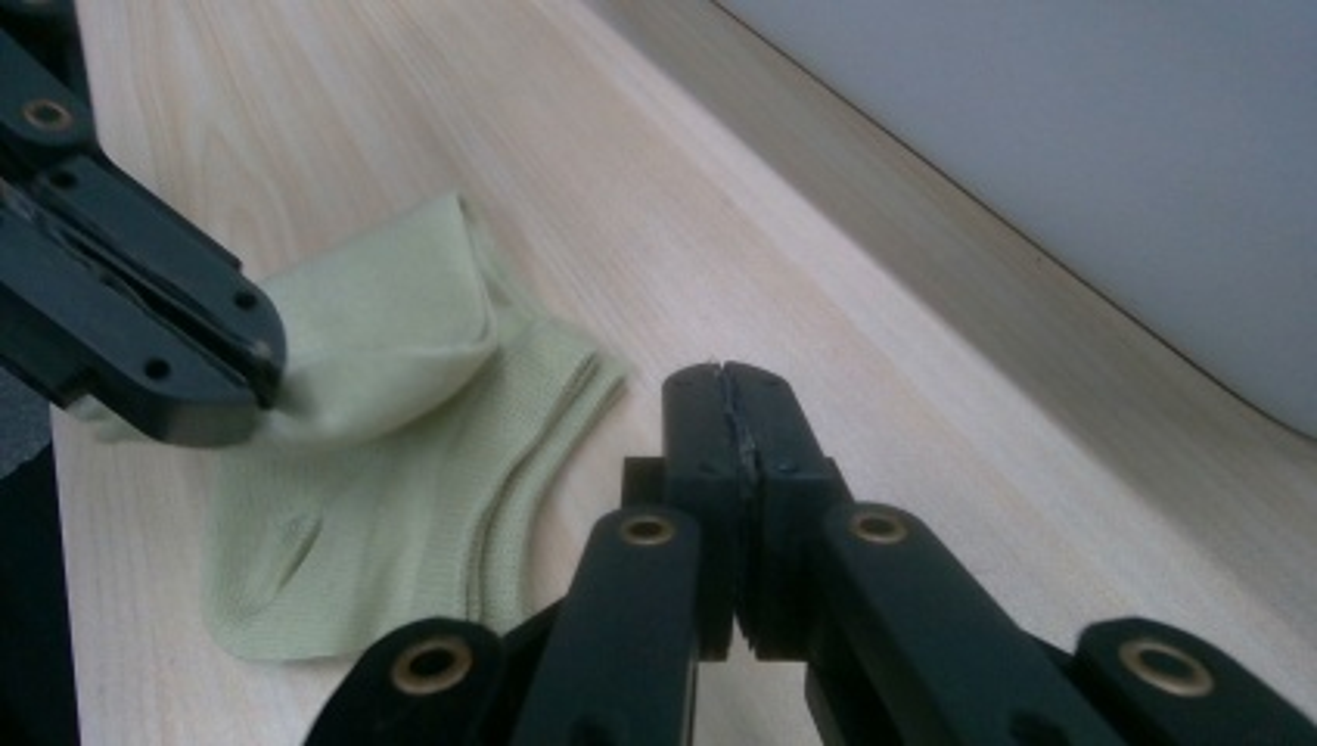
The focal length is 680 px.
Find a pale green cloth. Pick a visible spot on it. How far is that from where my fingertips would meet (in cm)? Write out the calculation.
Where the fingertips would meet: at (710, 412), depth ≈ 11.2 cm
Pale green cloth: at (436, 446), depth ≈ 16.1 cm
Ahead = object depth - fingertip depth = 16.1 - 11.2 = 4.9 cm
Right of the fingertips ≈ -6.2 cm
Down from the fingertips ≈ 1.1 cm
Straight-line distance = √(ahead² + right² + down²) = √(4.9² + (-6.2)² + 1.1²) = 8.0 cm
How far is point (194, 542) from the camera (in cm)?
16.1
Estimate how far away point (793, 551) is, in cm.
7.0
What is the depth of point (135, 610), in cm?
15.5
